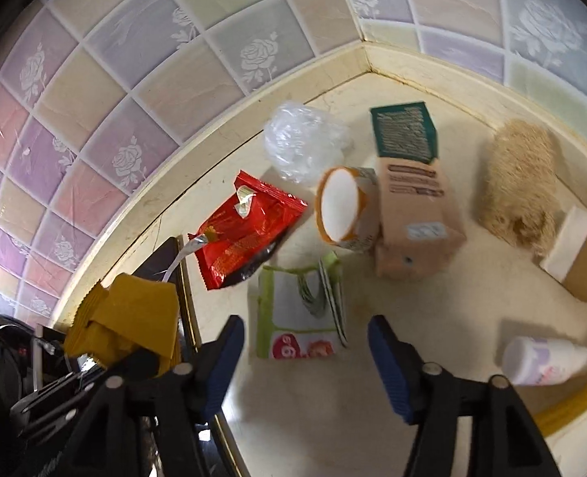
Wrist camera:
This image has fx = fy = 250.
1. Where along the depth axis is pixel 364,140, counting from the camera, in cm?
About 20.4 centimetres.
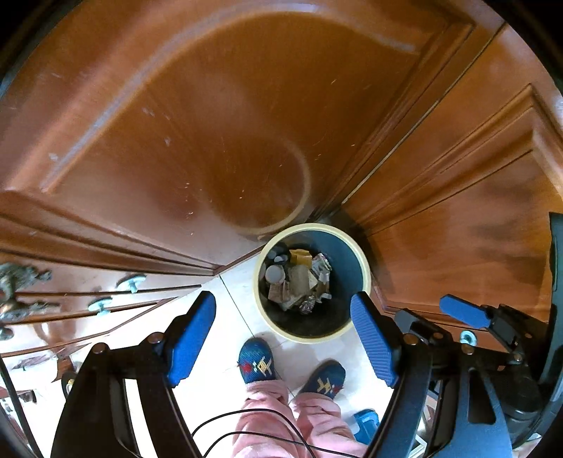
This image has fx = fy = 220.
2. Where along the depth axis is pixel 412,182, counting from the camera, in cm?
About 25.7 centimetres.
